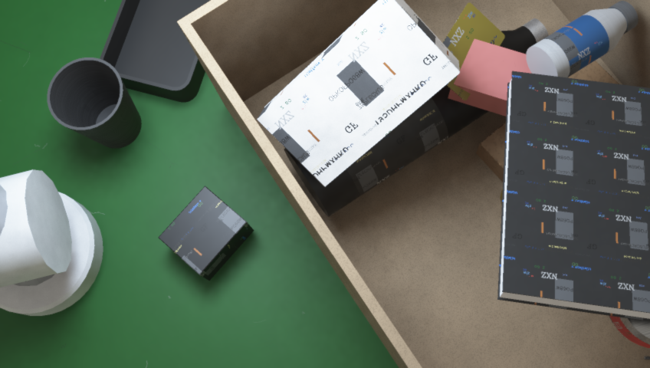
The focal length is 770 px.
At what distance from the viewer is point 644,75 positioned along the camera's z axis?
0.826m

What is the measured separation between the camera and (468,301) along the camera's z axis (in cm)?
82.9

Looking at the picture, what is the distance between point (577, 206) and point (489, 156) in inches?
7.61

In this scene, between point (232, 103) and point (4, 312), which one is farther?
point (4, 312)

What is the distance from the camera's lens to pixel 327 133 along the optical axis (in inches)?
28.78

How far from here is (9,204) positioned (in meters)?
0.718

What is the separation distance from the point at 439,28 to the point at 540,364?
1.306ft

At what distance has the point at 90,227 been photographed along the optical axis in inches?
33.51

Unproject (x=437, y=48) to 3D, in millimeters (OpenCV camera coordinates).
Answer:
(100, -120, 684)

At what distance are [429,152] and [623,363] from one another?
302 millimetres

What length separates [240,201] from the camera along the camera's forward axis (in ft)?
2.886

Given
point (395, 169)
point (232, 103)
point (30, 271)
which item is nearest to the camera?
point (232, 103)

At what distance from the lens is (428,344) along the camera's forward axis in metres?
0.821

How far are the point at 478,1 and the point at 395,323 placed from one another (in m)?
0.392

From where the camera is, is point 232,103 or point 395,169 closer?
point 232,103

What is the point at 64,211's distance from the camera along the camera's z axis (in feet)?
2.662

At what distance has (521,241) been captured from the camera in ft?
2.086

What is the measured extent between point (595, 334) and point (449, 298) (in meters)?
0.156

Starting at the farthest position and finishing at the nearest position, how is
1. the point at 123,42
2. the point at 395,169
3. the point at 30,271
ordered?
the point at 123,42
the point at 395,169
the point at 30,271

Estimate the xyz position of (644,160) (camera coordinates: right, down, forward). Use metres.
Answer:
(0.279, -0.020, 0.673)

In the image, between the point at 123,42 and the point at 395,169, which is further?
the point at 123,42

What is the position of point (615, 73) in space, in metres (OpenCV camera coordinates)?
(0.331, -0.126, 0.877)

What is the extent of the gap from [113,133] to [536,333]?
0.505 m
